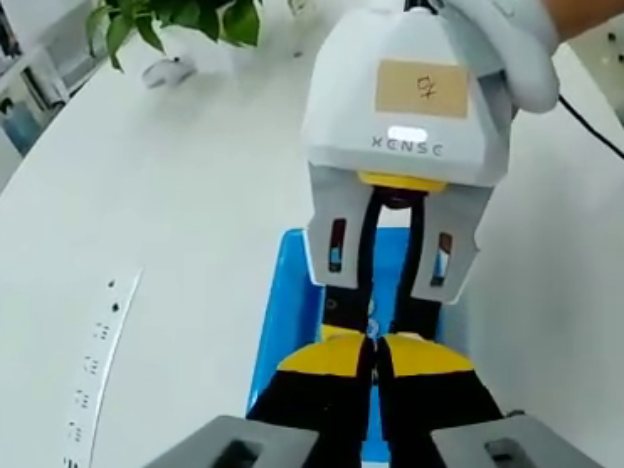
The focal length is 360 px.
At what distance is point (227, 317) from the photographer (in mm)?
315

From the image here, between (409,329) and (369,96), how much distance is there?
120mm

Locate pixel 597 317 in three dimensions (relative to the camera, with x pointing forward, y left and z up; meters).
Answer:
(0.219, -0.228, -0.082)

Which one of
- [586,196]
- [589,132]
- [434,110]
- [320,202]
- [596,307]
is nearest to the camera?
[434,110]

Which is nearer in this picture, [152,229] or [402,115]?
[402,115]

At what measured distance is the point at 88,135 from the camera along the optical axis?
1.981 ft

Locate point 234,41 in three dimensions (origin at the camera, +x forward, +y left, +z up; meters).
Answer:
(0.474, 0.128, 0.283)

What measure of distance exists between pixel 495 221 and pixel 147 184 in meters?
0.432

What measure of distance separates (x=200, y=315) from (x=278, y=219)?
0.125 m

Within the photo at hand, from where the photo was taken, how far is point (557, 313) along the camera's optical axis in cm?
23.4

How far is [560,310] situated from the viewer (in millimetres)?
235

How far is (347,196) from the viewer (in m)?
0.162

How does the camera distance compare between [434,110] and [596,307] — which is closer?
[434,110]

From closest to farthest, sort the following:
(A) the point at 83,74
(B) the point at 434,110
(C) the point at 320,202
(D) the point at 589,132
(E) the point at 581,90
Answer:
(B) the point at 434,110, (C) the point at 320,202, (D) the point at 589,132, (E) the point at 581,90, (A) the point at 83,74

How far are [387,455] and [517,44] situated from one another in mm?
209

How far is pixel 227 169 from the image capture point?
1.409ft

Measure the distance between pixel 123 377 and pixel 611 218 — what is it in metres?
0.506

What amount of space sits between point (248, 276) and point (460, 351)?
198 mm

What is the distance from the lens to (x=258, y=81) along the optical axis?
53.7 centimetres

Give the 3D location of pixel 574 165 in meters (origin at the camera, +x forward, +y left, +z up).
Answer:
(0.302, -0.281, 0.064)

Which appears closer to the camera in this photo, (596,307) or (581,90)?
(596,307)

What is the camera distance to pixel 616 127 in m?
0.308

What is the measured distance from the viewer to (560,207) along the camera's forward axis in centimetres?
28.3
